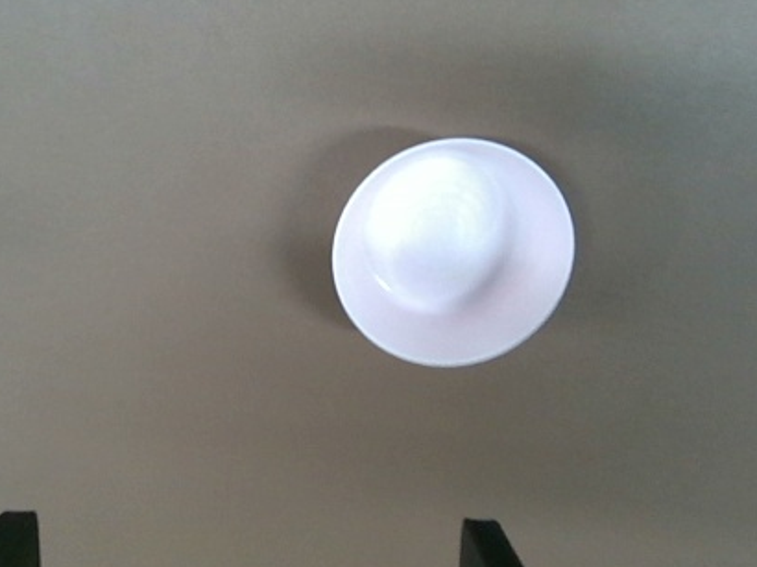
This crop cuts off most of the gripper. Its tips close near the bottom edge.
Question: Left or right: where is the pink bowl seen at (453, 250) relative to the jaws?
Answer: right

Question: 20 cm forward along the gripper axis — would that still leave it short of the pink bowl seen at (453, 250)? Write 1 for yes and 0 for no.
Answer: 1

